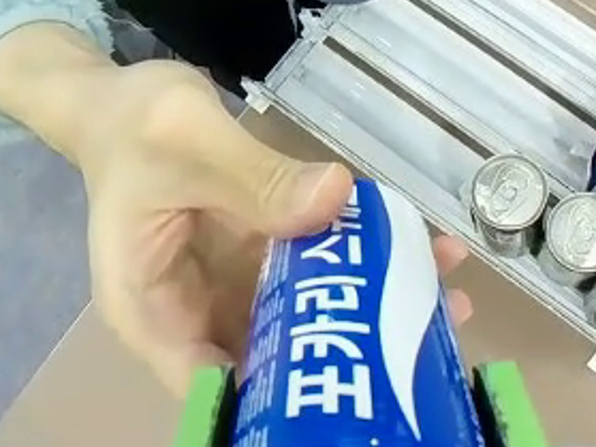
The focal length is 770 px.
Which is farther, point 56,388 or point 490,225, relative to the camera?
point 56,388

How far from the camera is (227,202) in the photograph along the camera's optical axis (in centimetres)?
20.9

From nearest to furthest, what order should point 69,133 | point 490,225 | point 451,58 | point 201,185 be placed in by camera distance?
point 201,185 < point 69,133 < point 490,225 < point 451,58

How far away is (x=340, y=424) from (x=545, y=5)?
590 mm

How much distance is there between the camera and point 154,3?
2.671 ft

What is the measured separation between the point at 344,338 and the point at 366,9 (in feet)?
1.854

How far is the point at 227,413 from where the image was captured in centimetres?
13.9

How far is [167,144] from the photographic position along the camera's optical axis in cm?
21.6

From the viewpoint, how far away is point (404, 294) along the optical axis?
0.508ft

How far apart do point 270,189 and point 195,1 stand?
0.678 m

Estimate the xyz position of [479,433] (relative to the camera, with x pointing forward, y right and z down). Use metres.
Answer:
(0.130, 0.031, 0.037)

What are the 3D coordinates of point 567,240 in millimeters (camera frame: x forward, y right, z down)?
(472, 171, 13)

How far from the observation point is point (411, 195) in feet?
2.033

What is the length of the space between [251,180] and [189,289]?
4.5 centimetres

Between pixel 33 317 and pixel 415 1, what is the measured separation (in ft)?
4.245

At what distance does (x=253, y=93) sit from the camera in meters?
0.661

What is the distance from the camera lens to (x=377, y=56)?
65.0cm

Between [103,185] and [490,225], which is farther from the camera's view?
[490,225]

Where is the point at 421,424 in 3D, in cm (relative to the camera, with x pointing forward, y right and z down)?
(11.6, 1.9, 3.1)

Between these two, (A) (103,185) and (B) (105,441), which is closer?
(A) (103,185)

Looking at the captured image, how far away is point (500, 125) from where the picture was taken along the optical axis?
614 millimetres

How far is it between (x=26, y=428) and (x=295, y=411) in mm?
620

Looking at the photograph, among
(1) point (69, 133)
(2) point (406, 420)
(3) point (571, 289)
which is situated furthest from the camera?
(3) point (571, 289)
